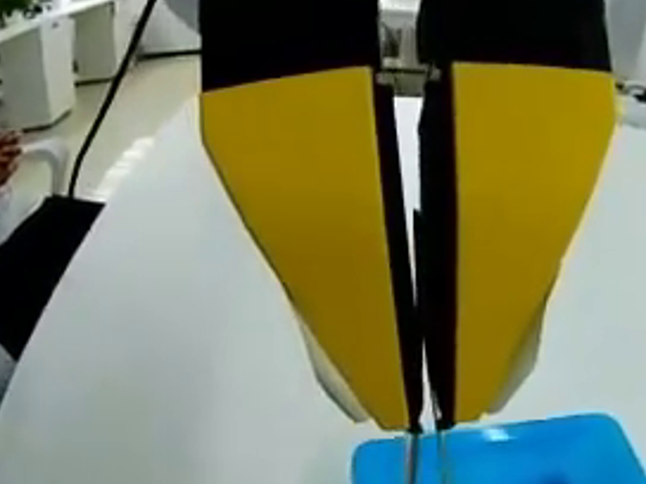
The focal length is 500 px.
Relative to the camera, pixel (480, 309) sits at a depth of 6 cm.
The depth of pixel (561, 247) is 6 cm.
The photo places pixel (350, 428) at a depth of 25 cm.
Pixel (212, 378) has a depth from the camera of 28 cm.
Seen from the camera, pixel (214, 290) lies further off than pixel (540, 91) by about 30 cm.
